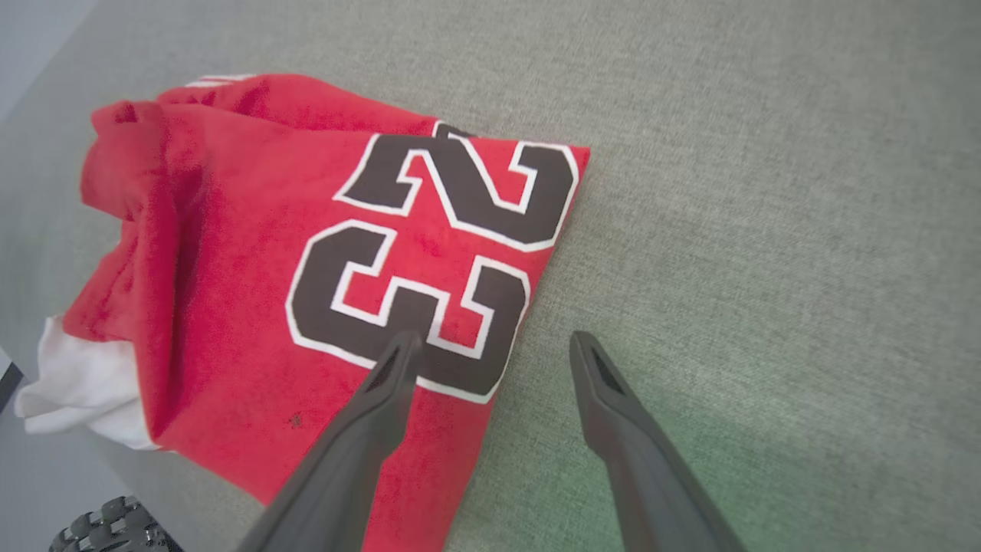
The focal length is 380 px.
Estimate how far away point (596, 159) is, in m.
0.15
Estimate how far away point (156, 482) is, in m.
0.18
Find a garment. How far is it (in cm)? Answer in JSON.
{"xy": [335, 225], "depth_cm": 12.9}
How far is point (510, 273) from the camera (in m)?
0.12
